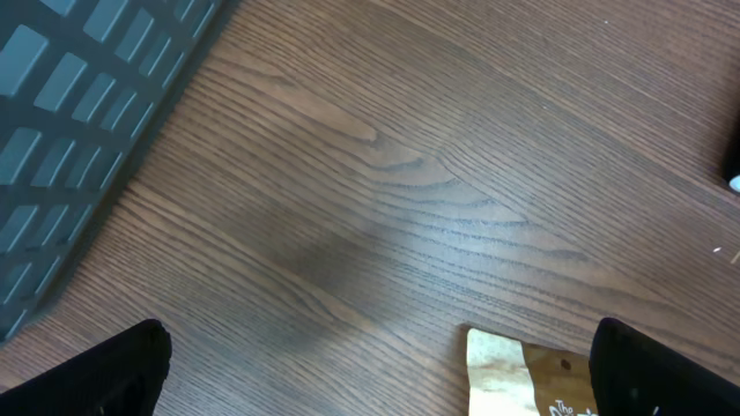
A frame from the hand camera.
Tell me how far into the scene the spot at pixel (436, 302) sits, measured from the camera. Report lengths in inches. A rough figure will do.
I'd estimate 11 inches.
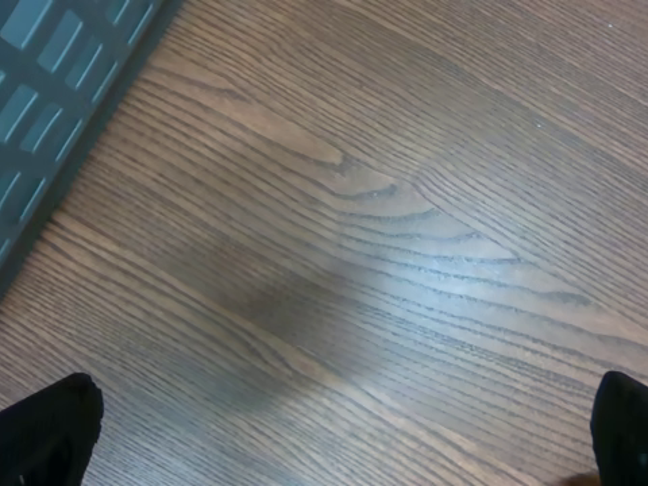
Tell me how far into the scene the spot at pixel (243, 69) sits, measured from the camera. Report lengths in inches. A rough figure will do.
I'd estimate 11 inches.
